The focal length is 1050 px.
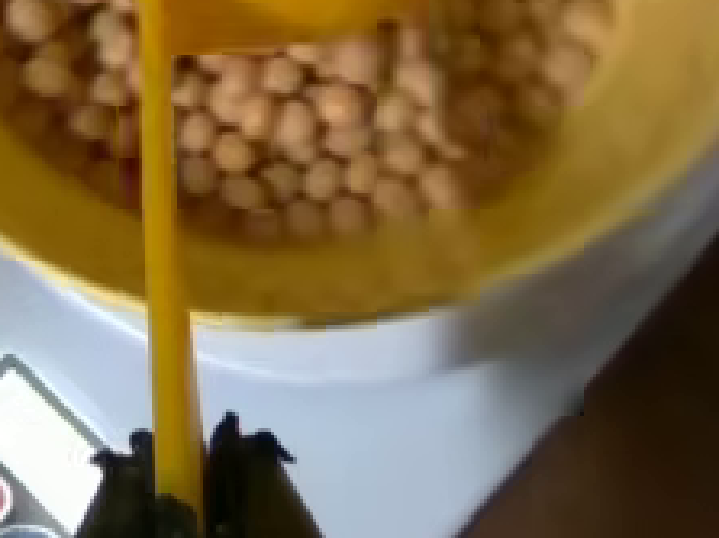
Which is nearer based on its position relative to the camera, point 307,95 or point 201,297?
point 201,297

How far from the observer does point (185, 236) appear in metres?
0.14

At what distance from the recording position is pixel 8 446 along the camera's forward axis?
17.5 cm

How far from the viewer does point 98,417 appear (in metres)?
0.17

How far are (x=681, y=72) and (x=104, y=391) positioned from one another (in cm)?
10.0

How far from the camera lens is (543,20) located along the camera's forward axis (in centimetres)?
15.2

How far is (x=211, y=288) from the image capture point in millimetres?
128

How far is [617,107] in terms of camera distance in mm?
144

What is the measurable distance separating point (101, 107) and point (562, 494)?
10.4 cm

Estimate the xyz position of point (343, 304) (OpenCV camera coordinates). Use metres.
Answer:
(-0.002, 0.004, 0.118)

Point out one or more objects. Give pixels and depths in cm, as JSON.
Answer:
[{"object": "beans", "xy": [249, 120], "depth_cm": 14.7}]

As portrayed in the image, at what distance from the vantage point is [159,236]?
0.10 metres

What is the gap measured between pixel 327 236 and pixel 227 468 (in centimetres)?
7.0

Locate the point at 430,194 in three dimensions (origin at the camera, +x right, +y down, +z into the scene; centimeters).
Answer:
(0.9, -1.1, 15.1)

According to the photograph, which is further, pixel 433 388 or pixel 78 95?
pixel 433 388

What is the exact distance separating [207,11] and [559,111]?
0.189 ft

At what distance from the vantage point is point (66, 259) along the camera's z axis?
0.12m

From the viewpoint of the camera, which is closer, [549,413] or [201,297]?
[201,297]
